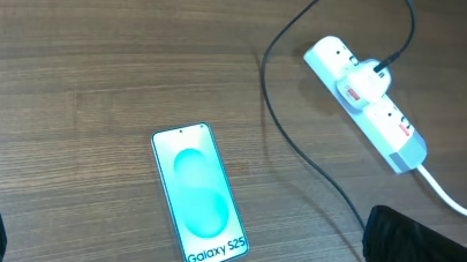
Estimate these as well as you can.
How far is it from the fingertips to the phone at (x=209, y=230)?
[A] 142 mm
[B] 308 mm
B
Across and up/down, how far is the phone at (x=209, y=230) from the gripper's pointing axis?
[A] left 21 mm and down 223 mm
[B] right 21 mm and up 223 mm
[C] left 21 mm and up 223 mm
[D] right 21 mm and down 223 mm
D
